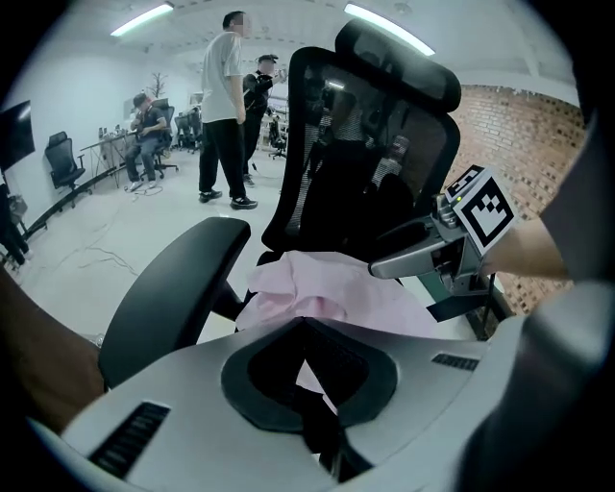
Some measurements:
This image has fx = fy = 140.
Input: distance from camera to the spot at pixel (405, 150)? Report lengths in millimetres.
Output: Roughly 288 millimetres.
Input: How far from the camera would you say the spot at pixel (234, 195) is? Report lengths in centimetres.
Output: Close to 137.7 centimetres.
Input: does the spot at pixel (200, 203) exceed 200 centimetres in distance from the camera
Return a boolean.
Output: False
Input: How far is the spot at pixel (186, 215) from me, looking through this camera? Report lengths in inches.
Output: 44.3 inches or so.
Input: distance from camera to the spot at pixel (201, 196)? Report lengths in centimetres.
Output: Its depth is about 135.4 centimetres.
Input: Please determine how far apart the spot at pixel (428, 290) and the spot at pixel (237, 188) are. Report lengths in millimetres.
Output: Around 2235 millimetres.
